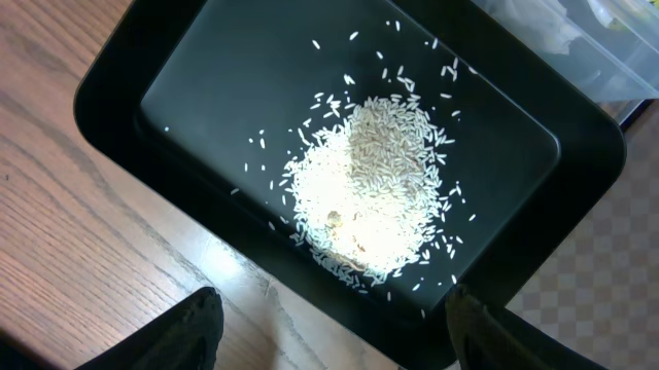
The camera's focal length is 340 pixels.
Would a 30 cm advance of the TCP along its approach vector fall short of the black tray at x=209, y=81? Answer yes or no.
No.

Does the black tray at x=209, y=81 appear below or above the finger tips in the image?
The black tray at x=209, y=81 appears above the finger tips in the image.

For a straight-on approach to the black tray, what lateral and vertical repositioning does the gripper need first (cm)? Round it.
Correction is 8 cm to the left and 4 cm up.

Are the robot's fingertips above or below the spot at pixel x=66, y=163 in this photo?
In the photo, the robot's fingertips are below the spot at pixel x=66, y=163.

